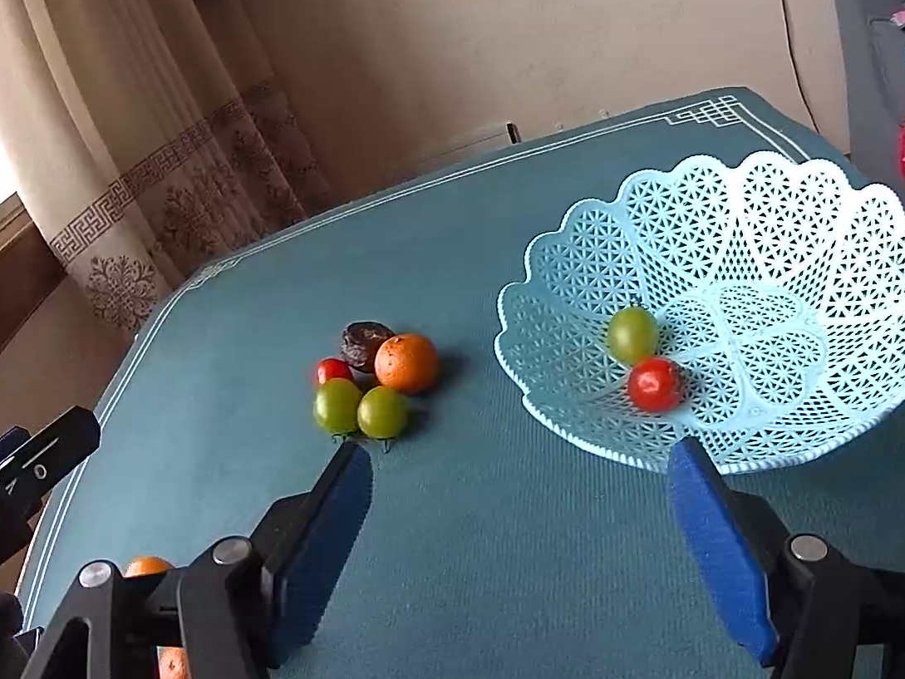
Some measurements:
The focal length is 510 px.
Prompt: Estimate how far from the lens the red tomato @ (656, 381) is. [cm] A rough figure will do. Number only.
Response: 23

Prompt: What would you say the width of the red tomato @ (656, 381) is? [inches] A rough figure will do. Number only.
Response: 1

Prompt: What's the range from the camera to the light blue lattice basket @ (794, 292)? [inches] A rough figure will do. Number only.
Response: 10

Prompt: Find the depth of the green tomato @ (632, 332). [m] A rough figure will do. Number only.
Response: 0.26

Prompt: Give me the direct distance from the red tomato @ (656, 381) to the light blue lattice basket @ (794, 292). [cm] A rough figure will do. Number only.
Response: 11

